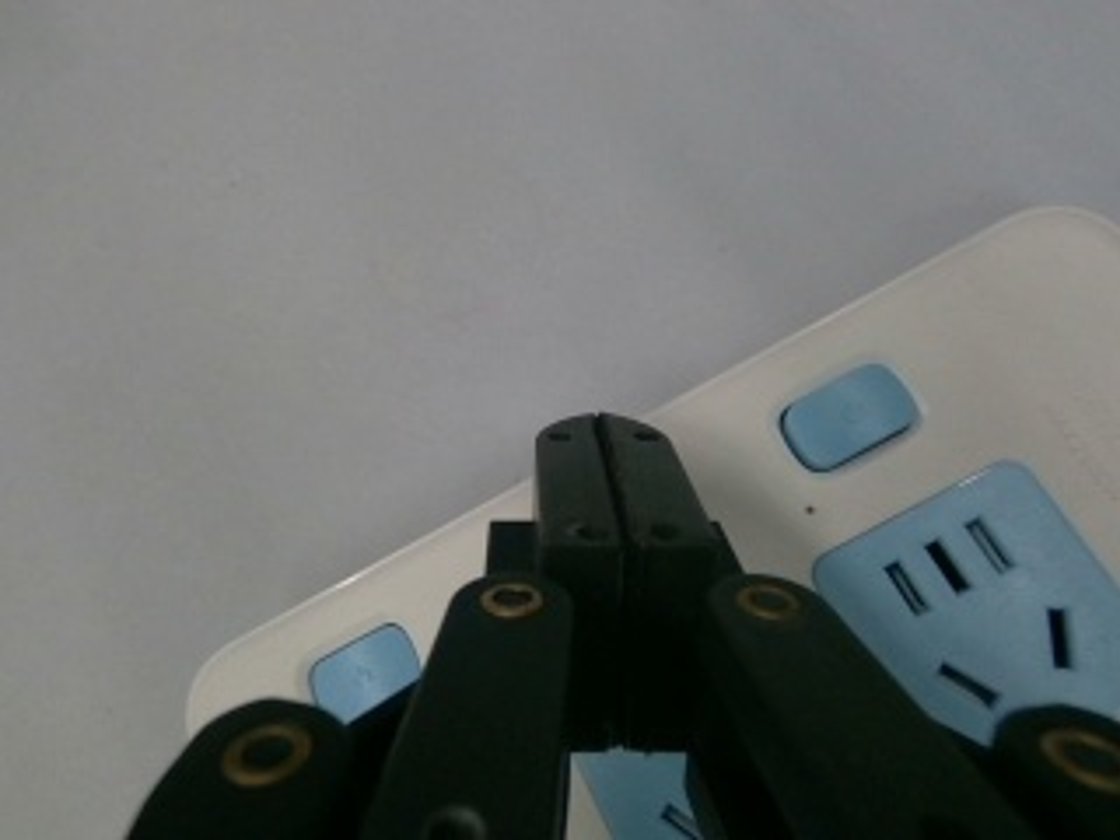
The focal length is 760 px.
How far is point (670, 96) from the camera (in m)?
0.165
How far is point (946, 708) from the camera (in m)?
0.100
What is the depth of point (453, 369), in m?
0.160
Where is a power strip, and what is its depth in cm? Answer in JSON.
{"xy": [1030, 358], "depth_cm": 10.9}
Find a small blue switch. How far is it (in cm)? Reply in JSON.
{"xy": [855, 411], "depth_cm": 11.2}
